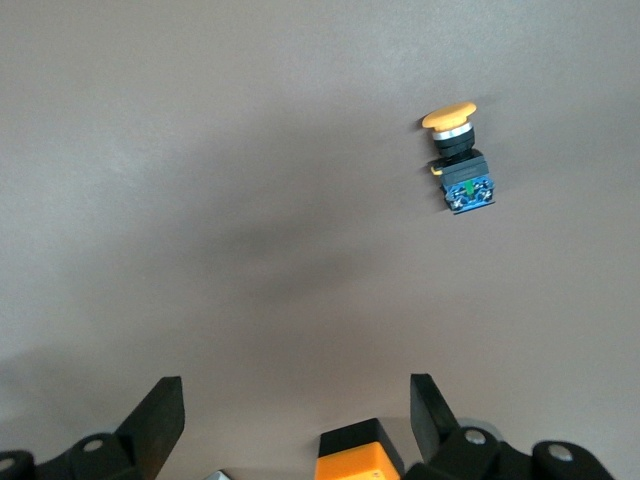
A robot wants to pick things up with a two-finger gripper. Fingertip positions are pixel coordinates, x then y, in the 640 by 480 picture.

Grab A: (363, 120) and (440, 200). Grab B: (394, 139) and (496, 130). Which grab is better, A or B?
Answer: B

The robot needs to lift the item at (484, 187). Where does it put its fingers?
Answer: [[416, 171], [491, 145]]

